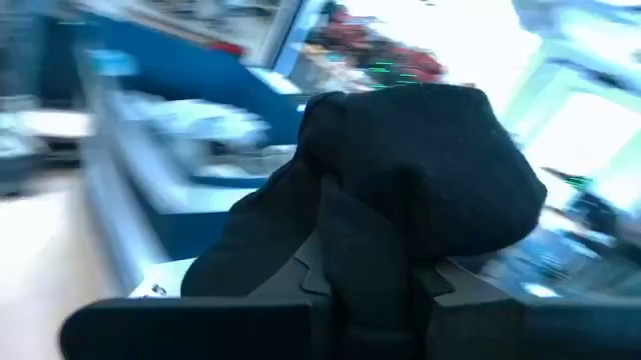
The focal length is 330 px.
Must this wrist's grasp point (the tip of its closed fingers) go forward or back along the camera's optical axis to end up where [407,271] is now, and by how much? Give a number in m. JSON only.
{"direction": "back", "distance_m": 0.038}

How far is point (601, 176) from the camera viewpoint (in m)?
3.038

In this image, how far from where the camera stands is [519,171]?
85mm

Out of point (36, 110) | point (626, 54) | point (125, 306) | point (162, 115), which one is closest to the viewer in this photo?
point (125, 306)

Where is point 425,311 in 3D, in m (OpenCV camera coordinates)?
(0.020, 0.025, 0.061)

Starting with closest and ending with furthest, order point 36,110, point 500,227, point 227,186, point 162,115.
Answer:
point 500,227 < point 227,186 < point 162,115 < point 36,110

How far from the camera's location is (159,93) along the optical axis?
53.7cm

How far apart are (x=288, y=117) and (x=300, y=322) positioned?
537 mm

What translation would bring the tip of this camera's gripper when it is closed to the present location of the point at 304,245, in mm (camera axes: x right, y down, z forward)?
(-14, -2, -28)

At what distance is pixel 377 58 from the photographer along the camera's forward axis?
3.555m

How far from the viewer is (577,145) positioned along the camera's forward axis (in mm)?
3235

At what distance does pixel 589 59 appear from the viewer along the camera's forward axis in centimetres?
322.1

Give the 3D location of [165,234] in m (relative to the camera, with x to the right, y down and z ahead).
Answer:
(-0.128, 0.046, 0.271)

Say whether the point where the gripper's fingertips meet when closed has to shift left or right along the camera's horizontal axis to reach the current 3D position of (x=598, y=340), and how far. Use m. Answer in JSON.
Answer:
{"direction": "right", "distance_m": 0.020}

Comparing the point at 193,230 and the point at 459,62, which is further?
the point at 459,62

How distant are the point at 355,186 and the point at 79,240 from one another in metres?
0.496

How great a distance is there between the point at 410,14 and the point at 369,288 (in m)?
4.053

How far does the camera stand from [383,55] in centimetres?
353.4

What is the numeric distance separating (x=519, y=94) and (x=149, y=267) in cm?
421.7

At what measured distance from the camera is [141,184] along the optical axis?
29.8cm

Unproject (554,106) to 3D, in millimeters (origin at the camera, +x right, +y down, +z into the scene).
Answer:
(2505, -781, 3411)

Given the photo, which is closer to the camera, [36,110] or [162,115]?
[162,115]

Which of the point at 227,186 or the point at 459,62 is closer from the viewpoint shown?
the point at 227,186

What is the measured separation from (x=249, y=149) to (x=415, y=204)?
0.420m

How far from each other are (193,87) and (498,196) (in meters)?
0.570

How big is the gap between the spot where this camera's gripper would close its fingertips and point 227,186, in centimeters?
16.9

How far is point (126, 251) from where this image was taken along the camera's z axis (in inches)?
14.36
